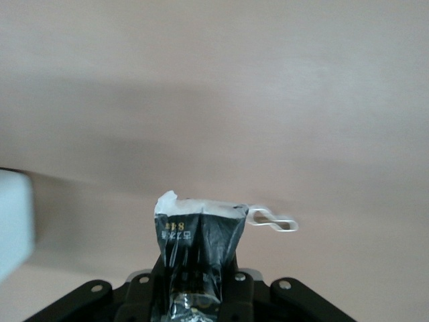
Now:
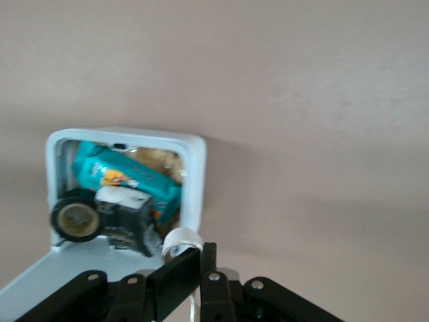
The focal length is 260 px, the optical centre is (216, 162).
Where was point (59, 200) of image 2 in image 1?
out of view
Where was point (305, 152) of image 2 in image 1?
[126, 187]
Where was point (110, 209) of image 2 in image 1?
out of view
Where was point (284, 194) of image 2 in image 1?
[113, 222]
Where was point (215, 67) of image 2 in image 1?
[33, 108]
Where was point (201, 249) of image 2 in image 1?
on the gripper
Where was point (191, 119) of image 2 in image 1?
[18, 155]
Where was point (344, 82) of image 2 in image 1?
[152, 127]
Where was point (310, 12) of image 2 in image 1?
[114, 61]
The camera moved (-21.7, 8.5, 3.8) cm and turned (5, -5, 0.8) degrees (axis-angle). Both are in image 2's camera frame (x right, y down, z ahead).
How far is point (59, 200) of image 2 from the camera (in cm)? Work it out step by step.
Same point in image 1: out of view, so can't triangulate
Depth by eye ≈ 25.9 cm
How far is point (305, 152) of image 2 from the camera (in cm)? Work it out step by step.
Same point in image 1: (126, 187)
Lens distortion: small
With the camera's turn undone = (126, 187) rotated by (-5, 5, -0.8) degrees = (150, 210)
Shift in x = 150 - 305 = -155 px
Pixels from centre = 150 - 216 = -66 px
Depth = (focal length × move right - pixels from centre × move ahead) / shift = (260 × (-21.7) - (-66) × 3.8) / (-155) = (-5642 - (-250.8)) / (-155) = -5391.2 / (-155) = 34.8 cm
